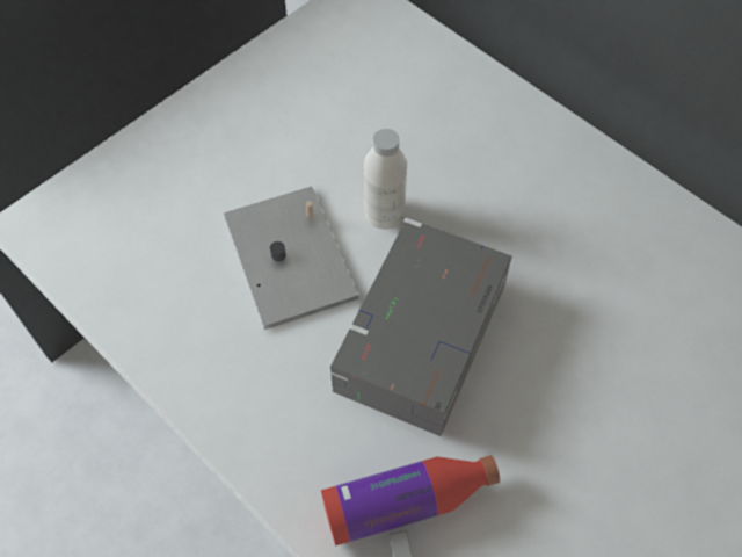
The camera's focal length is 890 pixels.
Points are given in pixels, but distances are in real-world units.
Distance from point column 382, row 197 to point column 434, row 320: 176 millimetres
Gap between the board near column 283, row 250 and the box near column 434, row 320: 22 millimetres
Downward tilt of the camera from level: 59 deg
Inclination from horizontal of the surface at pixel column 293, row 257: 0 deg
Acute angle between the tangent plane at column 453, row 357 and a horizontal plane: 0 deg
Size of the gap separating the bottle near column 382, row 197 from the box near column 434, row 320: 34 millimetres
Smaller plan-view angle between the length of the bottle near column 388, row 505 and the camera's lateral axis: 16 deg
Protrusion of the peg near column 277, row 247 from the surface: 18 millimetres
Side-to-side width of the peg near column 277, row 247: 18 millimetres
